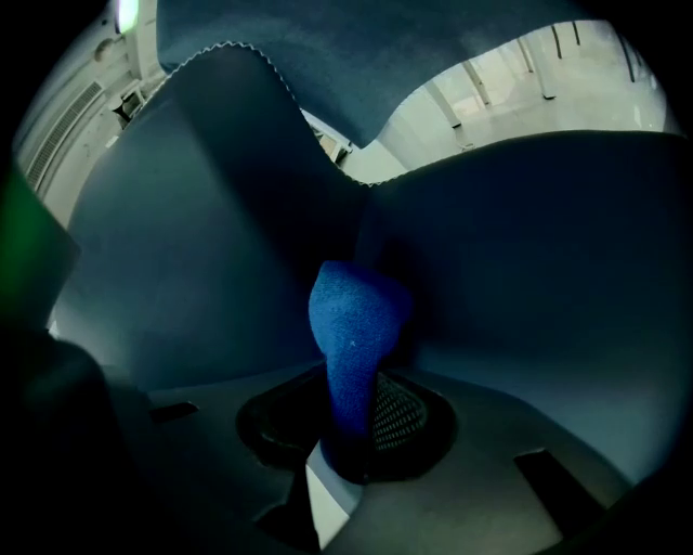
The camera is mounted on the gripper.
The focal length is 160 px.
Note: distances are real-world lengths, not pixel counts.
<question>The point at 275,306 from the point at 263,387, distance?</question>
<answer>approx. 9.7 cm</answer>
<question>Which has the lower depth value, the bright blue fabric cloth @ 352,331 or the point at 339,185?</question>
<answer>the bright blue fabric cloth @ 352,331</answer>
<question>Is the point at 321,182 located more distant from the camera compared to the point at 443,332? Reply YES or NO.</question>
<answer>YES</answer>
